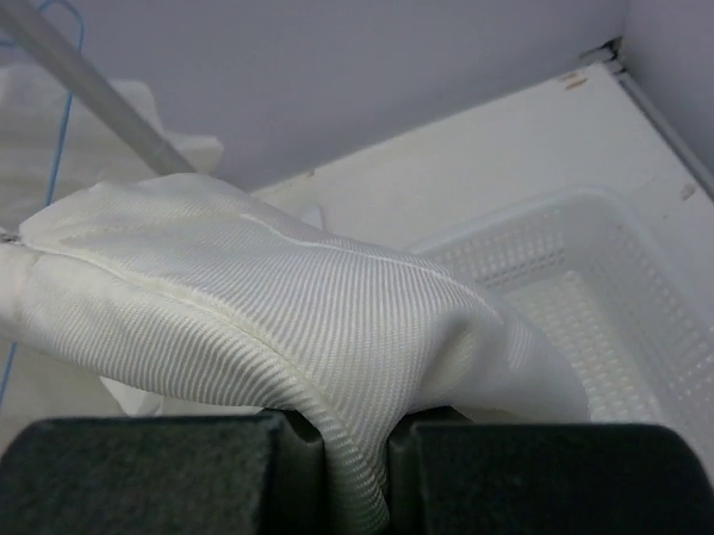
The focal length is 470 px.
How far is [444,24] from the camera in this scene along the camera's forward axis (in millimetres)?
604

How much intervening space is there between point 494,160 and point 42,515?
2.103 ft

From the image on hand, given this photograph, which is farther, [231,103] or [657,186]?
[231,103]

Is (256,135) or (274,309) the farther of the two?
(256,135)

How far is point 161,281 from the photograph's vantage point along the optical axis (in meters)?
0.090

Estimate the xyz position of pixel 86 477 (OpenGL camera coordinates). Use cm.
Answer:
(-1.9, -1.5, -3.2)

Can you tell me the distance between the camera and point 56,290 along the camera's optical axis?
96mm

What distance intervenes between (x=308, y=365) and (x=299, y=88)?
62.9 centimetres

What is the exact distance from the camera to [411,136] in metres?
0.690

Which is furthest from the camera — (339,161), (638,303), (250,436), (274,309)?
(339,161)

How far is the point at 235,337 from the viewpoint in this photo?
0.079 metres

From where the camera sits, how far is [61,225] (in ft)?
0.380

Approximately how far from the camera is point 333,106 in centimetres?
67.5

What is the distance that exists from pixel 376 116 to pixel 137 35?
0.326 m

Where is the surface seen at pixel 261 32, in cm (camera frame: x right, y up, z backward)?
(-11.7, 28.7, -57.3)

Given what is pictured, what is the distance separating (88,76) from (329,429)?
28.0 cm

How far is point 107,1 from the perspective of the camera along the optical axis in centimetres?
51.3
